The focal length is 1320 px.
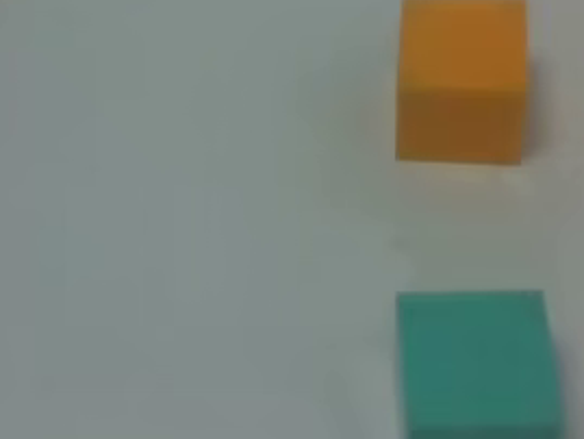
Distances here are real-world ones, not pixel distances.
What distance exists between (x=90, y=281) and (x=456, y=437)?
0.421 feet

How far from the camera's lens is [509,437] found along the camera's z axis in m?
0.356

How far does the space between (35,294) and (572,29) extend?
0.212 m

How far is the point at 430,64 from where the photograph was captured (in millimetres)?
422

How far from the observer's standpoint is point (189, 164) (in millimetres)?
445

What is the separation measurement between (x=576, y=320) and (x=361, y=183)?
81 mm

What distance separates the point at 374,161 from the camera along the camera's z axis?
445 mm

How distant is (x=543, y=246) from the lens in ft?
1.391

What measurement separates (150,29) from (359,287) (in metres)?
0.135

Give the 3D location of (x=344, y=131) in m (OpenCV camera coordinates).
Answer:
(0.018, -0.030, 0.453)

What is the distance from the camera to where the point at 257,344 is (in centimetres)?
40.3

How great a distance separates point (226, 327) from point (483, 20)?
12.9 centimetres

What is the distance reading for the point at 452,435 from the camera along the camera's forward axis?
13.98 inches

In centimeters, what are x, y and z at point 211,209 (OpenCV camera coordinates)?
(-2.6, -0.3, 43.4)

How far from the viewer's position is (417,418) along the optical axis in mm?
352

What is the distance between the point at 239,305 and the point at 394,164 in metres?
0.075

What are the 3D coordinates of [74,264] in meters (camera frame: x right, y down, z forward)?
(-0.070, 0.014, 0.421)

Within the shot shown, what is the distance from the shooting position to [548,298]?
41.3 centimetres
